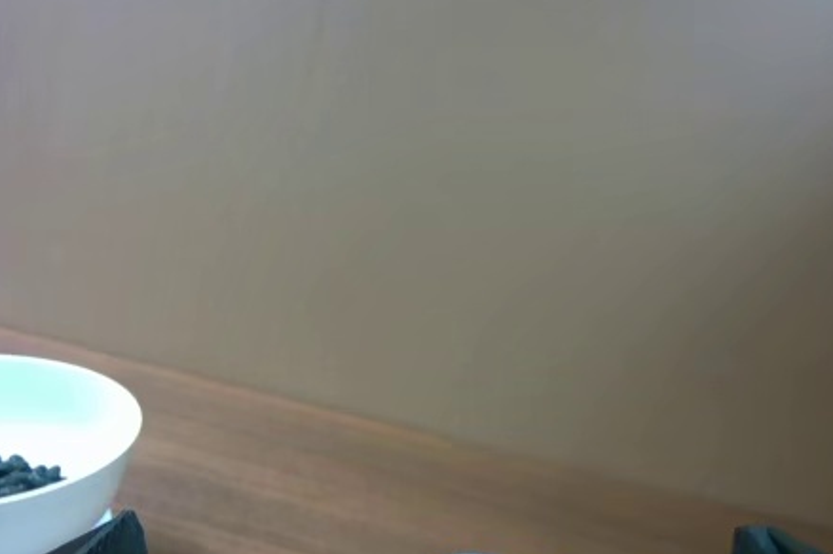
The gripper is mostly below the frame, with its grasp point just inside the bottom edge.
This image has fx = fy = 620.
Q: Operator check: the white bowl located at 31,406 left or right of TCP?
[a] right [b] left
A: b
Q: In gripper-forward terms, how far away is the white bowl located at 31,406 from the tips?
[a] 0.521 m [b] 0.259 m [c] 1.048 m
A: b
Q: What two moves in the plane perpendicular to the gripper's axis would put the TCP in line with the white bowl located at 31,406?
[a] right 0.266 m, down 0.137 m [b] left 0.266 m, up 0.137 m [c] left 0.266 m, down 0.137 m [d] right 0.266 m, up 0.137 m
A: c
